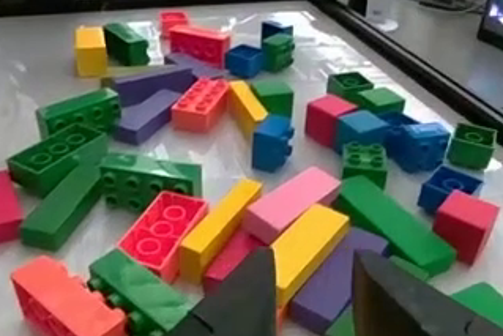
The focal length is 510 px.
Drag the long red block seen at x=65, y=309 horizontally toward the nearest side edge of the frame. Which of its sides is at the front, left or right?
left

Cropping steadily from the left border, which object starts losing pixels first: the purple block seen at x=322, y=300 or the long red block seen at x=65, y=309?
the long red block

If you convert top-origin pixel y to y-up coordinates using y' = height - y, which has the larger y', the green block seen at x=44, y=163 or the long red block seen at x=65, y=309?
the green block

To correct an aim that landed on the green block seen at x=44, y=163 when the purple block seen at x=322, y=300 was the target, which way in the image should it move, left or right?
right

If pixels are streamed from the bottom row upward, does the long red block seen at x=65, y=309 arrive before the green block seen at x=44, y=163?
yes

